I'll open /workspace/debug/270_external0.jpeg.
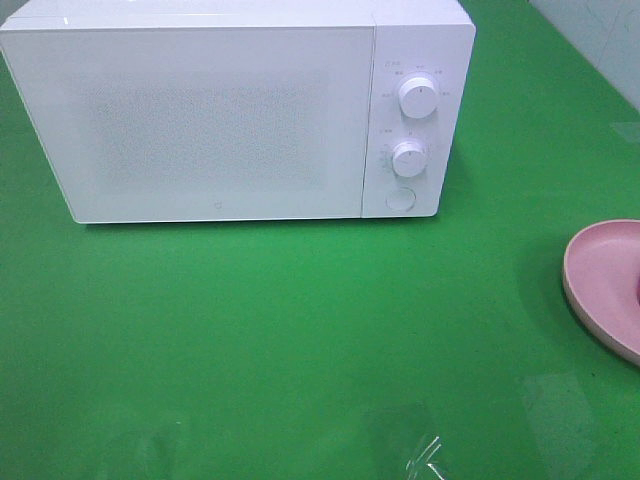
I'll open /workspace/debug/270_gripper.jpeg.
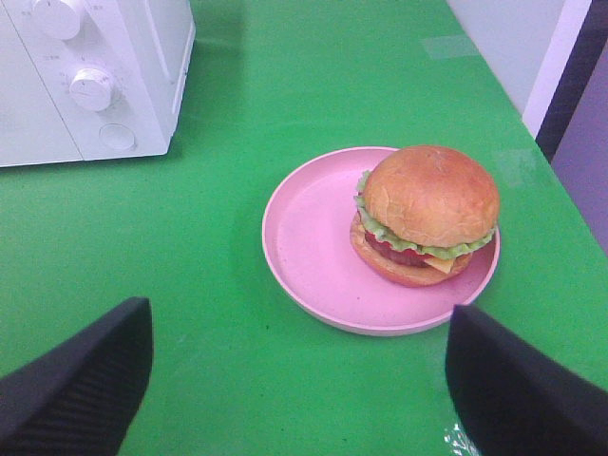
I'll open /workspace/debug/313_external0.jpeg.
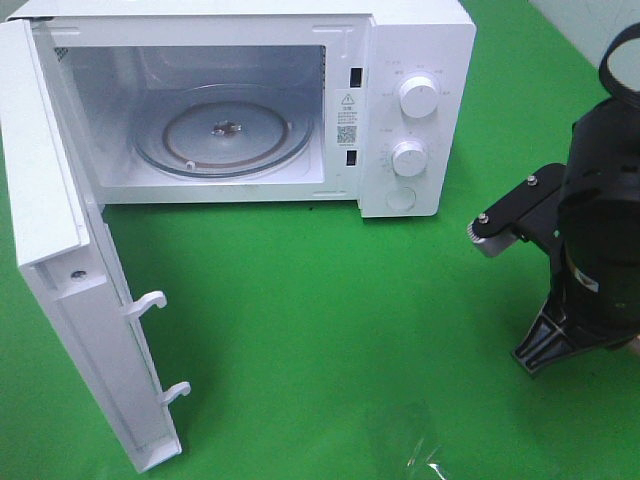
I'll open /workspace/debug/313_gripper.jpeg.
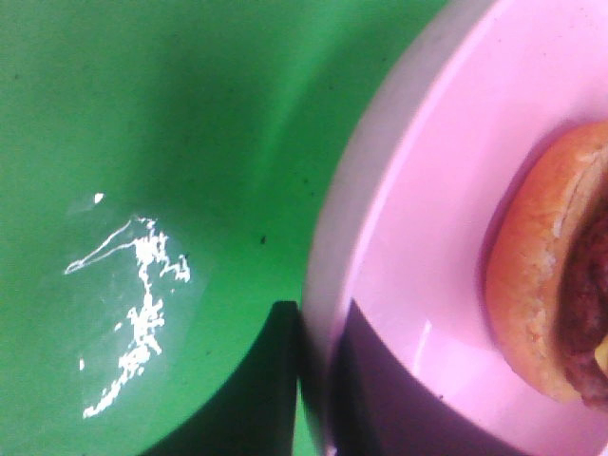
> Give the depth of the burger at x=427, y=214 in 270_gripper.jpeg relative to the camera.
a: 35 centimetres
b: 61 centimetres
a
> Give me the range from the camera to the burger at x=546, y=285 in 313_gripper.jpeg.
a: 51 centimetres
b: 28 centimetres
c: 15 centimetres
c
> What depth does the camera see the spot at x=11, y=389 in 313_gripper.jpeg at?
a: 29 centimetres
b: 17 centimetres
b
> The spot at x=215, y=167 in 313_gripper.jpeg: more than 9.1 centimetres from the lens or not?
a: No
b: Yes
b
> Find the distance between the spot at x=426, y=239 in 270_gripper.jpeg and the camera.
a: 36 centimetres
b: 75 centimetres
a
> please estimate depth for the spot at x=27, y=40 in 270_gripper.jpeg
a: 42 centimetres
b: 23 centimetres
a
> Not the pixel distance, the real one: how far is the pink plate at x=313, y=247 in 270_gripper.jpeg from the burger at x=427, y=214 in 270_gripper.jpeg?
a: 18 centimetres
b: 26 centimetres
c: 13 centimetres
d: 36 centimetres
c
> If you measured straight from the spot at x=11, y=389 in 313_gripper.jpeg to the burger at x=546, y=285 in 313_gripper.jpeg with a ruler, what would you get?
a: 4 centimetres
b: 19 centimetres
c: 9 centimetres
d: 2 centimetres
b
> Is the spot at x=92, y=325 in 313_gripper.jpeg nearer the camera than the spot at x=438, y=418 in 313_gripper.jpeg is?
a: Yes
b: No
b
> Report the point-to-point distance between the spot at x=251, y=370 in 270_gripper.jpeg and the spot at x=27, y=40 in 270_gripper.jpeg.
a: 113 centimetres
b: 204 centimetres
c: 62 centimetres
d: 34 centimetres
d
